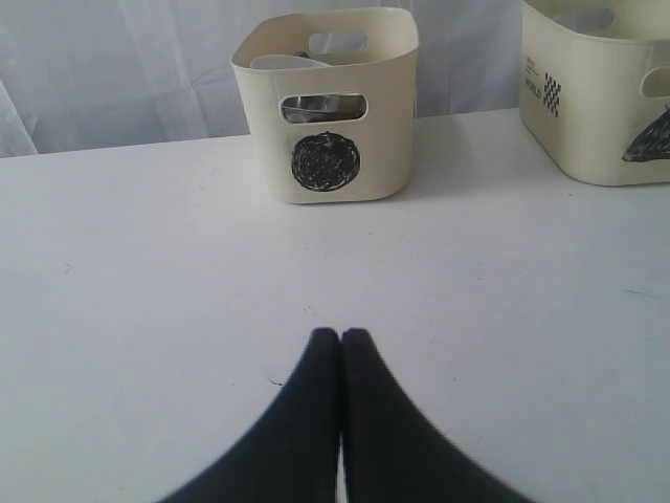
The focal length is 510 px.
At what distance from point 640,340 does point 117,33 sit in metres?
0.708

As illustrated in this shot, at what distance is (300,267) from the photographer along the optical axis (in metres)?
0.442

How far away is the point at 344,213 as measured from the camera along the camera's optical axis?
0.514 metres

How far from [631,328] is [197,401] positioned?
0.290 meters

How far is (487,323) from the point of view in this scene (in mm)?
364

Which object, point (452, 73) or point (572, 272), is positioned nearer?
point (572, 272)

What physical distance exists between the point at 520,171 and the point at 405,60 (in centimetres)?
19.4

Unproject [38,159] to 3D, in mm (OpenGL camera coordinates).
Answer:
(-404, 94, -713)

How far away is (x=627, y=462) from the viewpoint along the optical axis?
0.268 metres

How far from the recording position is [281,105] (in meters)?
0.465

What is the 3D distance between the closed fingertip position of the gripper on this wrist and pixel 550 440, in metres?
0.217

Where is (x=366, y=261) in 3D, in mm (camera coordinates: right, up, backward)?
(29, -28, -440)

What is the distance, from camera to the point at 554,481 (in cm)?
26.3

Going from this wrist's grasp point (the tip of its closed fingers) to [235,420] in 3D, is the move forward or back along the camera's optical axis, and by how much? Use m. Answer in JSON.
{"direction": "forward", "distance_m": 0.194}

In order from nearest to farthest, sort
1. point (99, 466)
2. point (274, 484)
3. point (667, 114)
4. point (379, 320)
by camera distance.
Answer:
1. point (274, 484)
2. point (99, 466)
3. point (379, 320)
4. point (667, 114)

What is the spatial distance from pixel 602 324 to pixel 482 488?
33.8 centimetres

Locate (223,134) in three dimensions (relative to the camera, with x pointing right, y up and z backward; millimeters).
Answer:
(-168, 143, -790)

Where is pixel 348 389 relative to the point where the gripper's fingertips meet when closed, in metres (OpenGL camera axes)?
(0.001, 0.004, 0.029)

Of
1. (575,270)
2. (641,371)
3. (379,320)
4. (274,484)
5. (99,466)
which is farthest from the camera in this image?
(575,270)

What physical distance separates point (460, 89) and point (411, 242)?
388mm

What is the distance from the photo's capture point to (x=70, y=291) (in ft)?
1.458

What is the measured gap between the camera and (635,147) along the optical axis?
18.31 inches

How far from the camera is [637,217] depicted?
46.0 cm

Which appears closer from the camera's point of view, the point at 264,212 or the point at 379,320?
the point at 379,320

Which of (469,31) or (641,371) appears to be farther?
(469,31)

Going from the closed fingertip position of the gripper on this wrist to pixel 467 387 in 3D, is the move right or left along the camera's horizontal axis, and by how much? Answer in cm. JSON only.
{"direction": "right", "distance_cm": 8.1}

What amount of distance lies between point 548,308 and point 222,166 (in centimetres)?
41.9
